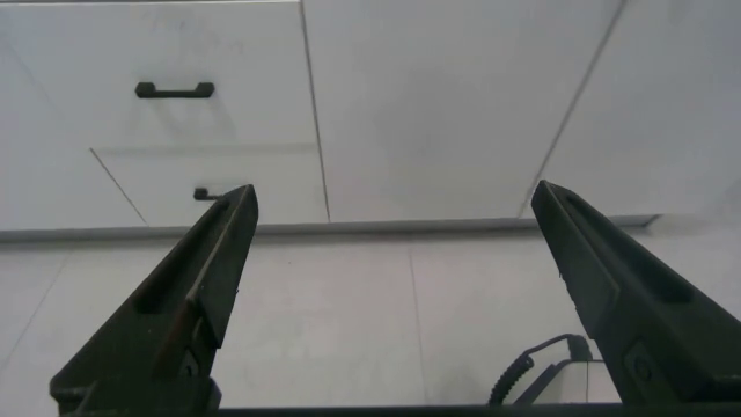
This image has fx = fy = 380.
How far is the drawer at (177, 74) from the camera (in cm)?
51.1
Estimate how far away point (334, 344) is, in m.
0.733
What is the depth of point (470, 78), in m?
0.546
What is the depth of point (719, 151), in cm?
69.5
